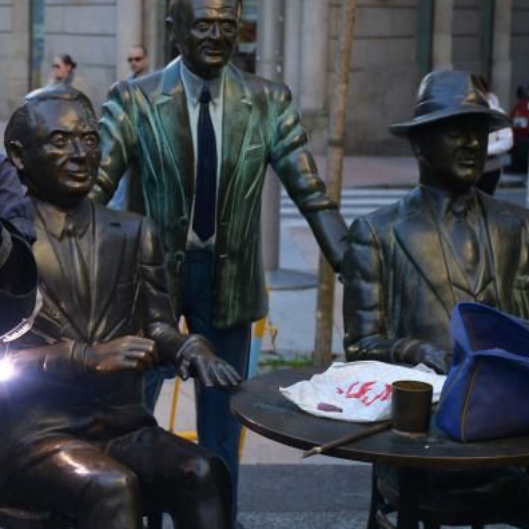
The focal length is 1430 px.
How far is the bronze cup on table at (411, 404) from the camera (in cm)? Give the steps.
Opposite edges: (411, 380), (411, 434)
True span ≈ 12.4 cm
Span in pixels = 434 - 380 = 54 px
Depth = focal length · true span / span in pixels = 1430 · 12.4 / 54 = 328.4 cm
